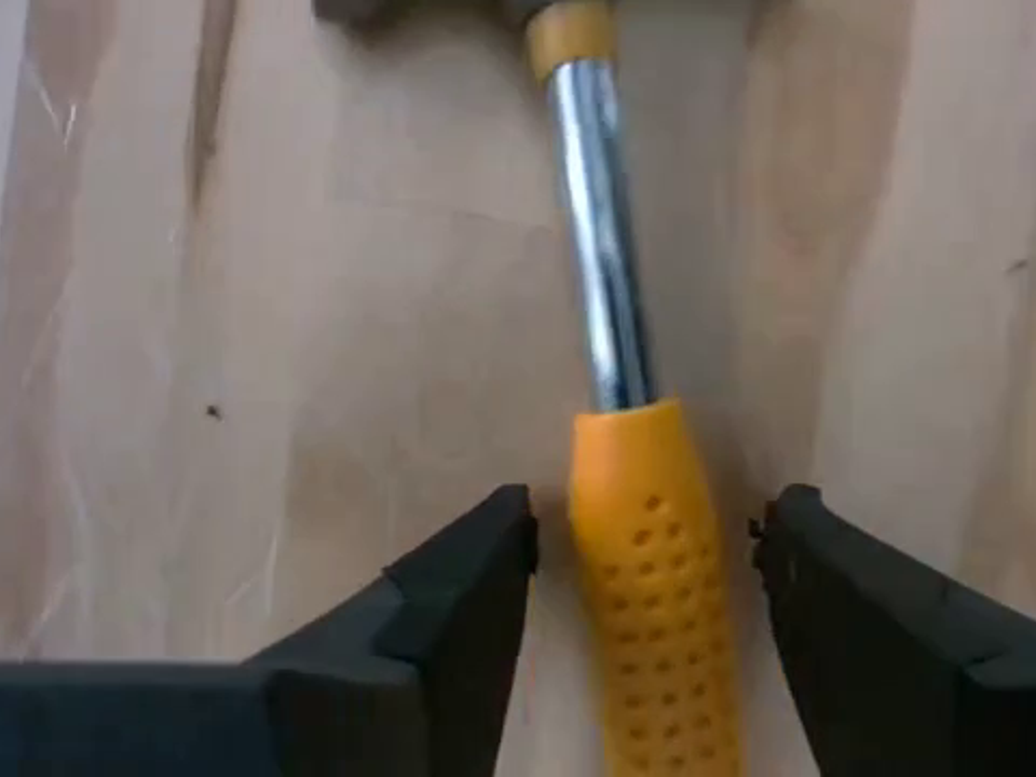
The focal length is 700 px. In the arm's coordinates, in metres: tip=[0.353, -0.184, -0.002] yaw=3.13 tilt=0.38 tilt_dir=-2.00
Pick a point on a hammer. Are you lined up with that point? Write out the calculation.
Hammer: at (633, 549)
Going straight down, the gripper lands at: (639, 517)
Error right in the image ≈ -0.004 m
Error up in the image ≈ -0.002 m
Image right, in the arm's axes = (cos(yaw), sin(yaw)) = (cos(3.13), sin(3.13)) = (-1.000, 0.012)
Image up, in the arm's axes = (-sin(yaw), cos(yaw)) = (-0.012, -1.000)
Move = error right × image right + error up × image up = -0.004 × (-1.000, 0.012) + (-0.002) × (-0.012, -1.000) = (0.004, 0.002) m
Goal = tip + move = (0.353, -0.184) + (0.004, 0.002) = (0.357, -0.182) m
Length of the move = √(0.004² + 0.002²) = 0.004 m
Lined up (within 0.02 m)? 0.004 < 0.02, so yes
